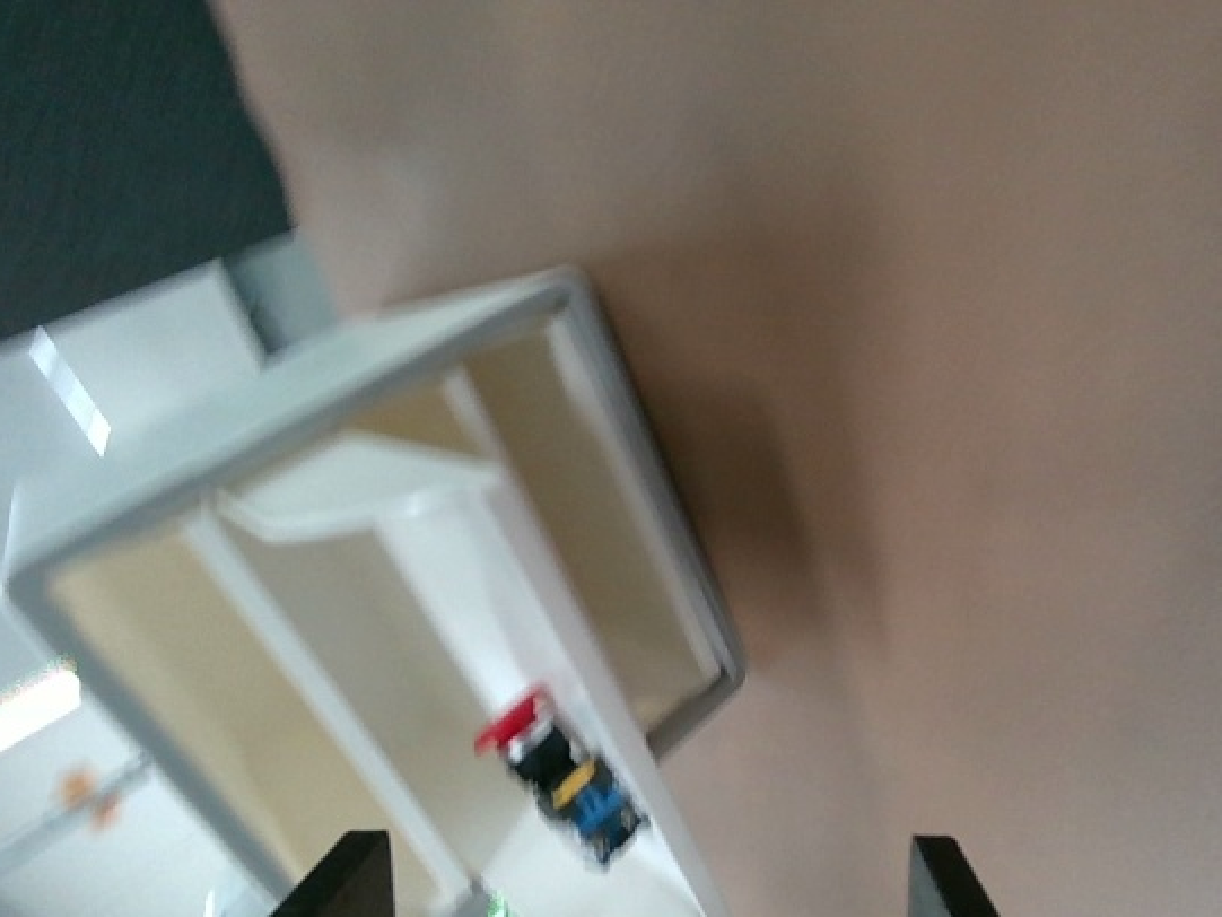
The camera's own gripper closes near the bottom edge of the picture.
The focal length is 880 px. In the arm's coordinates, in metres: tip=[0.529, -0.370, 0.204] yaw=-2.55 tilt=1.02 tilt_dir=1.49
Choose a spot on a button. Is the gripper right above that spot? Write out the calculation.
Button: pixel (559, 766)
Where the gripper would land: (1159, 392)
Gap right in the picture: about -0.126 m
Gap up in the picture: about -0.177 m
Picture right, in the arm's axes = (cos(yaw), sin(yaw)) = (cos(-2.55), sin(-2.55)) = (-0.830, -0.558)
Picture up, in the arm's axes = (-sin(yaw), cos(yaw)) = (0.558, -0.830)
Move = gap right * picture right + gap up * picture up = -0.126 * (-0.830, -0.558) + (-0.177) * (0.558, -0.830) = (0.006, 0.217) m
New position = tip + move = (0.529, -0.370) + (0.006, 0.217) = (0.535, -0.153) m
Length of the move = sqrt(0.006^2 + 0.217^2) = 0.217 m
Lined up (within 0.02 m)? 0.217 >= 0.02, so no
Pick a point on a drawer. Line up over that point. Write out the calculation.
Drawer: pixel (617, 565)
Where the gripper would land: (1159, 392)
Gap right in the picture: about -0.253 m
Gap up in the picture: about -0.255 m
Picture right, in the arm's axes = (cos(yaw), sin(yaw)) = (cos(-2.55), sin(-2.55)) = (-0.830, -0.558)
Picture up, in the arm's axes = (-sin(yaw), cos(yaw)) = (0.558, -0.830)
Move = gap right * picture right + gap up * picture up = -0.253 * (-0.830, -0.558) + (-0.255) * (0.558, -0.830) = (0.068, 0.353) m
New position = tip + move = (0.529, -0.370) + (0.068, 0.353) = (0.597, -0.017) m
Length of the move = sqrt(0.068^2 + 0.353^2) = 0.359 m
Lined up to begin with (within 0.02 m)? 0.359 >= 0.02, so no
